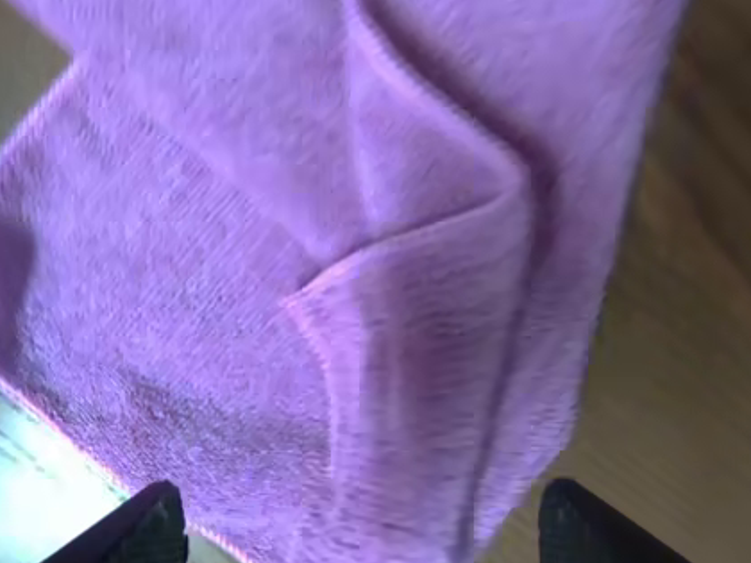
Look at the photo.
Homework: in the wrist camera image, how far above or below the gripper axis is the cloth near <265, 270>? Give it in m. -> A correction of 0.009 meters up.
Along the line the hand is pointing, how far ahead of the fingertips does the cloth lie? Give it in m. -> Roughly 0.096 meters.
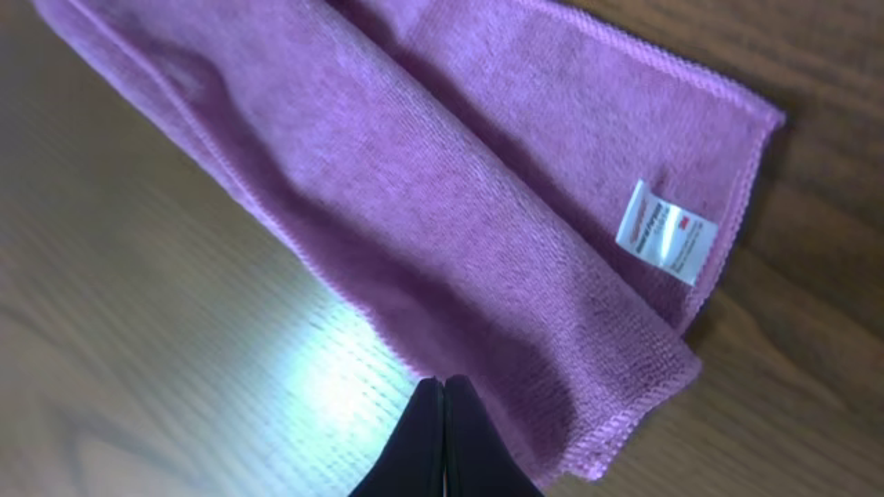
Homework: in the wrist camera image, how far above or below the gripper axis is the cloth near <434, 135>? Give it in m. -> A correction of 0.042 meters up.
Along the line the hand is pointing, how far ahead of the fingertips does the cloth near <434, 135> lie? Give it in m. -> Roughly 0.084 meters.
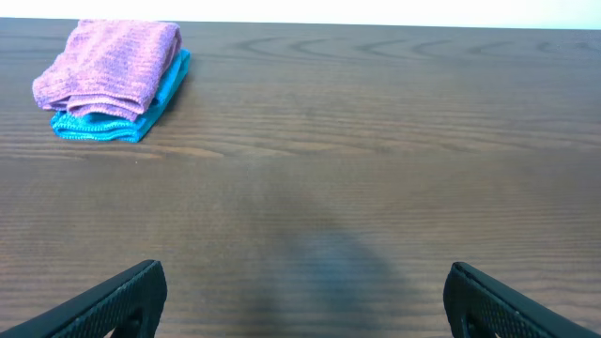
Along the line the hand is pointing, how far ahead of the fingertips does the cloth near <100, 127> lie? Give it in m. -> Roughly 0.229 meters.
